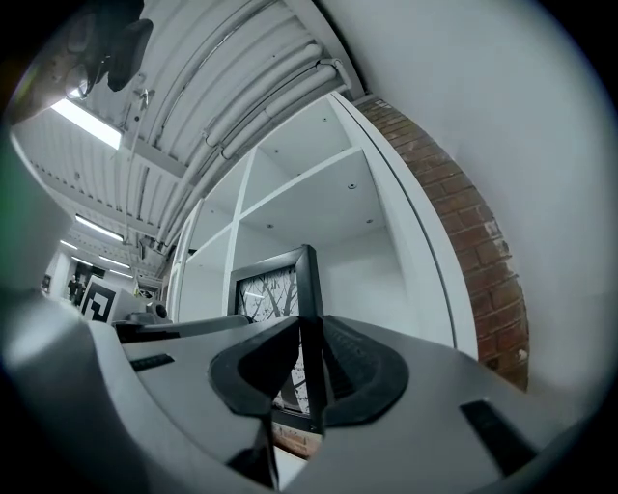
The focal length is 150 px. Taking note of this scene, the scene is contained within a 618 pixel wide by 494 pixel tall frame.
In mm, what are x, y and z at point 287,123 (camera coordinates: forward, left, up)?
(353, 67, 364)

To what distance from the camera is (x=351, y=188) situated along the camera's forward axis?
0.217 m

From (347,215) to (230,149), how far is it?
1.188 meters

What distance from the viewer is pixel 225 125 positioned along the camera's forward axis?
2.488 ft

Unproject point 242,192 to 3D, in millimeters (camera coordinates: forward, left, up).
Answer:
(323, 162, 132)

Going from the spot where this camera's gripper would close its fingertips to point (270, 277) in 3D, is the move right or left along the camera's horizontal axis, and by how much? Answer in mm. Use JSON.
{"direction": "left", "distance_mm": 30}

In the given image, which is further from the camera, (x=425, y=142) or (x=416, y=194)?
(x=425, y=142)

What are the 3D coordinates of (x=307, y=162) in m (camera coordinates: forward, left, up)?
(0.485, 0.008, 0.306)

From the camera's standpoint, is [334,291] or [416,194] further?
[334,291]

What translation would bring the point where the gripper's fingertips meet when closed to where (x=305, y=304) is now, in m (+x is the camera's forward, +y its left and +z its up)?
(0.008, -0.004, 0.006)

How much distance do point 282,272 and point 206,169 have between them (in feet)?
5.232

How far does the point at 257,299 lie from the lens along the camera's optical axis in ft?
0.449

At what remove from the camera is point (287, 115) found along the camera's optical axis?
0.801 meters

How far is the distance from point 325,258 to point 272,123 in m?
1.065

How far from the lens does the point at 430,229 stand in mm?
86

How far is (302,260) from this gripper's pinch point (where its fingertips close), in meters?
0.043

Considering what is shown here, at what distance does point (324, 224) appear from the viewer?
12.13 inches

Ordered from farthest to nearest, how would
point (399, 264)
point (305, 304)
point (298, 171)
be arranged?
1. point (298, 171)
2. point (399, 264)
3. point (305, 304)

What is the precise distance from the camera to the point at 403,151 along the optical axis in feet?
1.526

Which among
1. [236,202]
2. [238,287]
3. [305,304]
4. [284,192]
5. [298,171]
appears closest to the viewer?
[305,304]

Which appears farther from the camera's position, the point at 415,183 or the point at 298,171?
the point at 298,171

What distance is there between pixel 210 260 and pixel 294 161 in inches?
18.41

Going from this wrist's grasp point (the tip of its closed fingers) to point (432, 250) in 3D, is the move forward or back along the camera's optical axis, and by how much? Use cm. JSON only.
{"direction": "back", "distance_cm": 2.3}

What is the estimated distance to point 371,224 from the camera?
0.316 m

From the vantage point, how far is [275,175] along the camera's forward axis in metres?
0.453

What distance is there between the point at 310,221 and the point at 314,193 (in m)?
0.078

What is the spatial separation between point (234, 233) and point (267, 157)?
1.069 feet
